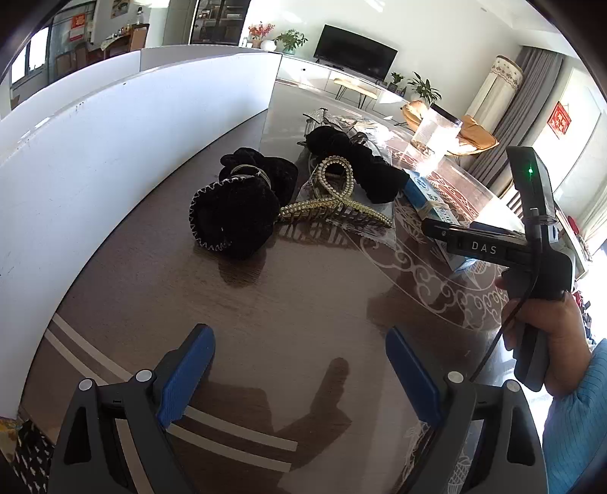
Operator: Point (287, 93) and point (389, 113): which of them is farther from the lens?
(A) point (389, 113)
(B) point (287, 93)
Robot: (A)
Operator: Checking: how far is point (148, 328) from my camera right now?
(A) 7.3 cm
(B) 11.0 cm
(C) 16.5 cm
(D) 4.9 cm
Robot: (B)
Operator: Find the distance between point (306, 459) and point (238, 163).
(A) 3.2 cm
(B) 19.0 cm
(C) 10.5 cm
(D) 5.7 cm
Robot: (B)
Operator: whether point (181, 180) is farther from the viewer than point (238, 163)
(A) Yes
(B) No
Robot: (A)
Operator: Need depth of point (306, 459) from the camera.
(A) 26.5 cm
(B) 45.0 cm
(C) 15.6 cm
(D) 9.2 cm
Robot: (D)
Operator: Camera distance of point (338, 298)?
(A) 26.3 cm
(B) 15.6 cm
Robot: (B)
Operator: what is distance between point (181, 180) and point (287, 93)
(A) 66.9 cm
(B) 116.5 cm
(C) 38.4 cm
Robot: (C)
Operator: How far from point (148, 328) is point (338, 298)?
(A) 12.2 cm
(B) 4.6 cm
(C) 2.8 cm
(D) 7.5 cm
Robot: (A)
